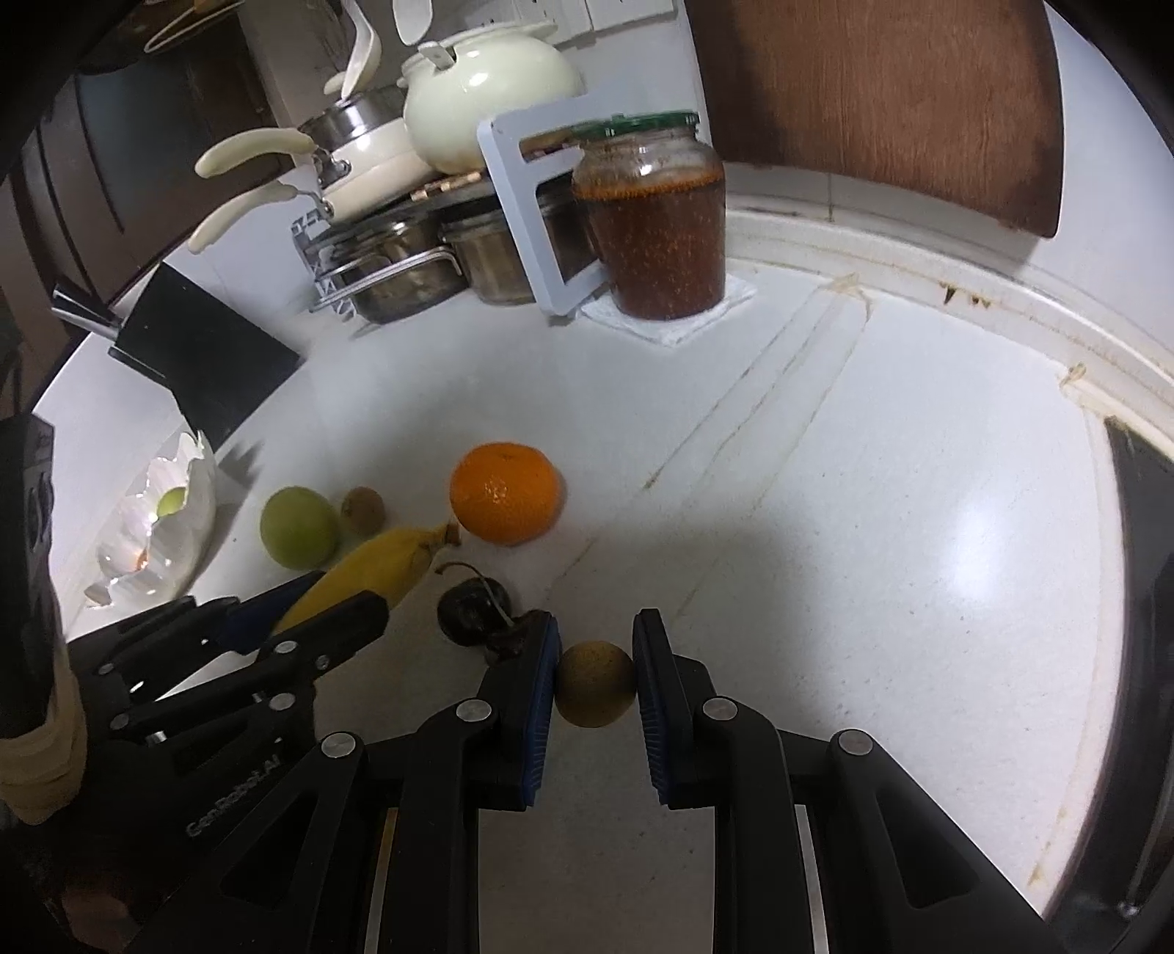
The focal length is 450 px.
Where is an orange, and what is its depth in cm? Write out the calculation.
Pixel: (503, 488)
Opposite edges: (450, 494), (560, 494)
Span in the image = 560 - 450 = 110 px
Physical span: about 4.8 cm
Distance = focal length * physical span / span in the image = 450 * 4.8 / 110 = 19.6 cm
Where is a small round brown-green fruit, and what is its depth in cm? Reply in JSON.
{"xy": [596, 674], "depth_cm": 10.2}
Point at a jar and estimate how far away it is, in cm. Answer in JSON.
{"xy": [650, 187], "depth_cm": 21.6}
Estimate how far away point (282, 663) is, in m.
0.098
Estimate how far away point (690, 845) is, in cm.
11.0
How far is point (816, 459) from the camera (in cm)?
19.4
